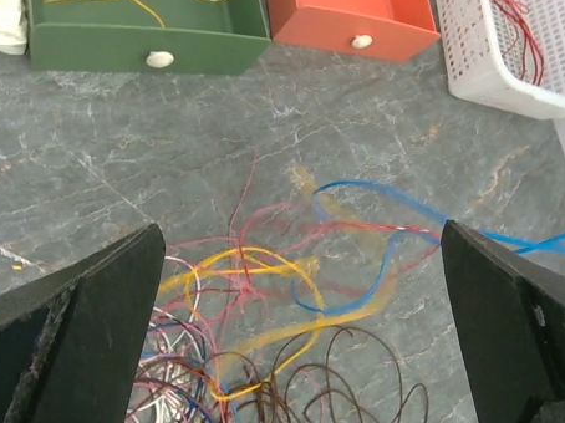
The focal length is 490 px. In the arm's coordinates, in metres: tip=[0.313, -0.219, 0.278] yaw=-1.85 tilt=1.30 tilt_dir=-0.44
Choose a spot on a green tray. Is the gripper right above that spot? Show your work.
Green tray: at (96, 36)
Spot straight below the gripper: (129, 314)
Offset right in the picture ≈ -0.060 m
Offset up in the picture ≈ 0.187 m
Picture right, in the arm's axes = (cos(yaw), sin(yaw)) = (cos(-1.85), sin(-1.85)) = (-0.276, -0.961)
Picture up, in the arm's axes = (-sin(yaw), cos(yaw)) = (0.961, -0.276)
Move = offset right × picture right + offset up × picture up = -0.060 × (-0.276, -0.961) + 0.187 × (0.961, -0.276) = (0.196, 0.006) m
Goal = tip + move = (0.313, -0.219) + (0.196, 0.006) = (0.509, -0.213) m
Length of the move = √(0.196² + 0.006²) = 0.196 m
Lined up (within 0.02 m)? 0.196 ≥ 0.02, so no
